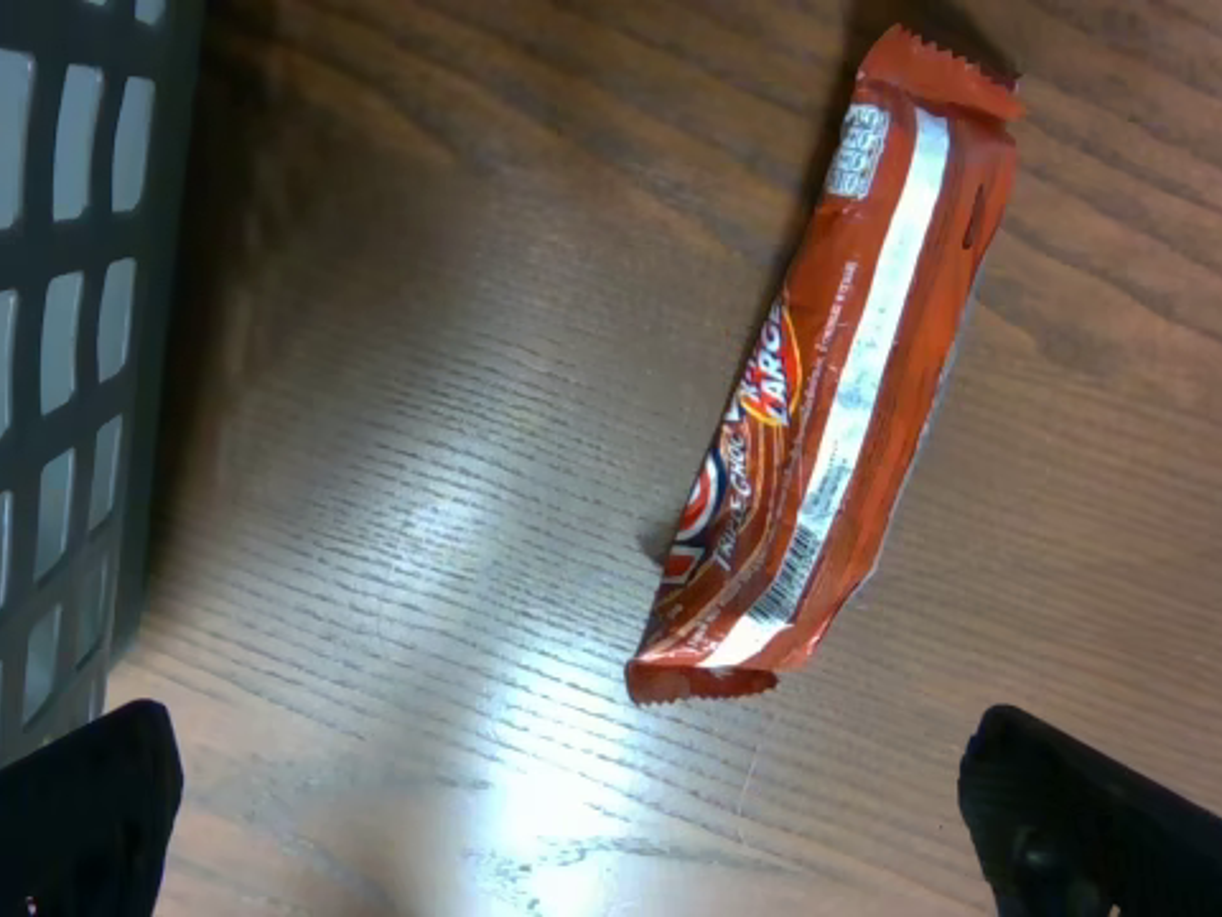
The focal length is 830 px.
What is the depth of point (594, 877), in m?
0.282
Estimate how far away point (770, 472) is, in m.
0.210
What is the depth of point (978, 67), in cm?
18.4
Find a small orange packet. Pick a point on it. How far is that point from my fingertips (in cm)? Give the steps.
Where the fingertips would meet: pixel (555, 751), depth ≈ 9.5 cm
Small orange packet: pixel (787, 513), depth ≈ 20.5 cm
Ahead = object depth − fingertip depth = 20.5 − 9.5 = 11.0 cm
Right of the fingertips ≈ 5.7 cm
Down from the fingertips ≈ -2.0 cm
Straight-line distance = √(ahead² + right² + down²) = √(11.0² + 5.7² + (-2.0)²) = 12.5 cm
